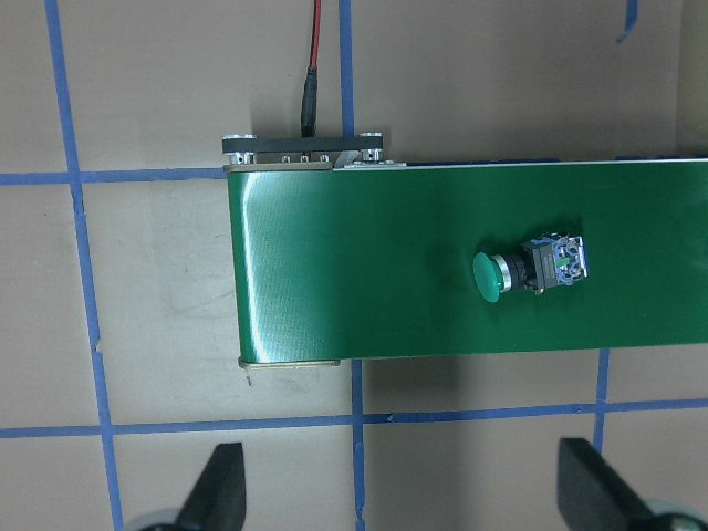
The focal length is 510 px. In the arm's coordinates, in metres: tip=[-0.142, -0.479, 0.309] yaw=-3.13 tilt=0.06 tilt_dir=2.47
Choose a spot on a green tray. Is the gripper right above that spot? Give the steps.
Green tray: at (352, 259)
Going straight down, the gripper lands at: (360, 294)
Offset right in the picture: about -0.006 m
Offset up in the picture: about 0.028 m
Picture right, in the arm's axes = (cos(yaw), sin(yaw)) = (cos(-3.13), sin(-3.13)) = (-1.000, -0.012)
Picture up, in the arm's axes = (-sin(yaw), cos(yaw)) = (0.012, -1.000)
Move = offset right * picture right + offset up * picture up = -0.006 * (-1.000, -0.012) + 0.028 * (0.012, -1.000) = (0.006, -0.028) m
New position = tip + move = (-0.142, -0.479) + (0.006, -0.028) = (-0.136, -0.507) m
Distance to move = sqrt(0.006^2 + (-0.028)^2) = 0.029 m
Lined up (within 0.02 m)? 0.029 >= 0.02, so no
